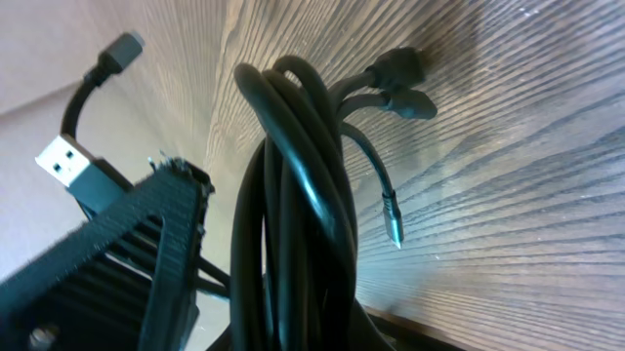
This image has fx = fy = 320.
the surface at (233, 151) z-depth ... 45.1cm
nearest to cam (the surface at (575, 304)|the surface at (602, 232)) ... the surface at (602, 232)
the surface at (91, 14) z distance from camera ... 58.7cm
